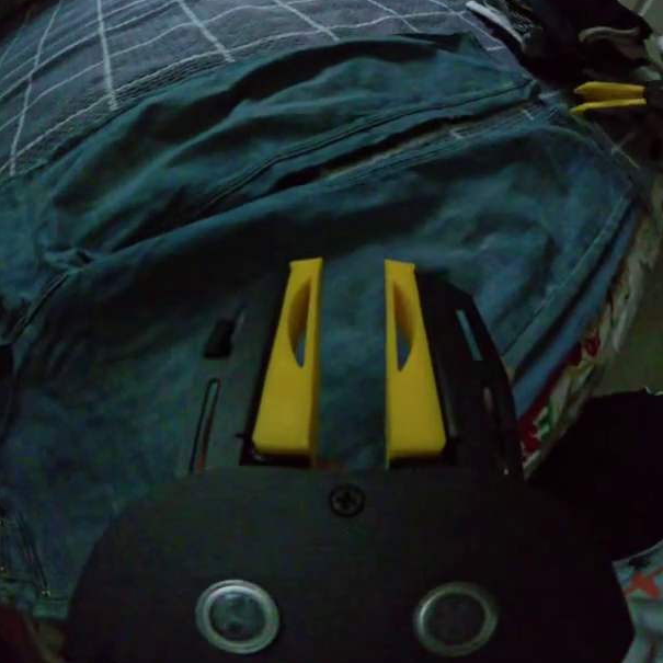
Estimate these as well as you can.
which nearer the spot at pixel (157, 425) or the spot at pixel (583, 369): the spot at pixel (157, 425)
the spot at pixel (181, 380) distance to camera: 21.0 cm
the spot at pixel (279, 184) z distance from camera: 26.6 cm
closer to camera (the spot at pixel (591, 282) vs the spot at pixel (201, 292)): the spot at pixel (201, 292)
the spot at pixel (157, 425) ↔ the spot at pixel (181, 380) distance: 3.8 cm
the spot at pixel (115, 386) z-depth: 19.7 cm
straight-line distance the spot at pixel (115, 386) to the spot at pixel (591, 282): 46.5 cm
